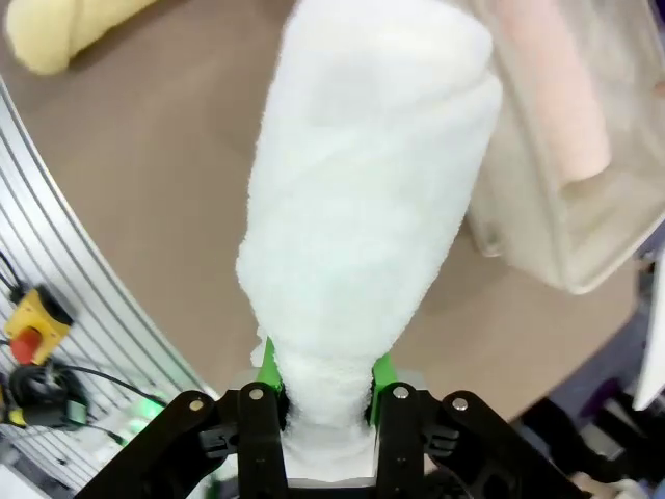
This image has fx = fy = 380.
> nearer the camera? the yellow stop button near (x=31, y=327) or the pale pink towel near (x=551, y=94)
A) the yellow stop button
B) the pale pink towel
B) the pale pink towel
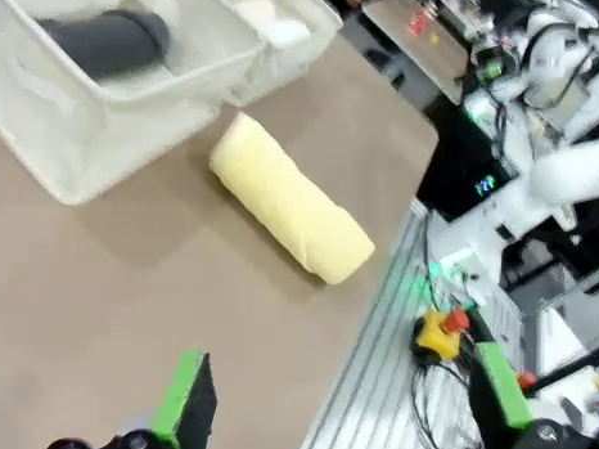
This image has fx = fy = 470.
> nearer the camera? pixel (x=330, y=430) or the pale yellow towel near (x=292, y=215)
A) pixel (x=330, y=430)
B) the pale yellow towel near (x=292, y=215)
B) the pale yellow towel near (x=292, y=215)
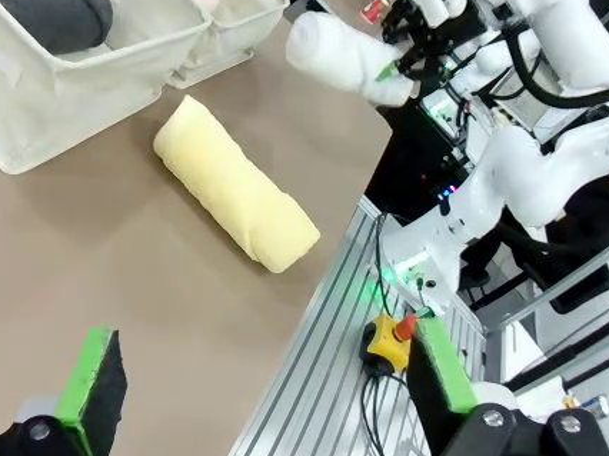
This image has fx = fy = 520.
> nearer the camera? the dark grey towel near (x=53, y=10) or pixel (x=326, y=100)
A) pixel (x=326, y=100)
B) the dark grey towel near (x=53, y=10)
B) the dark grey towel near (x=53, y=10)
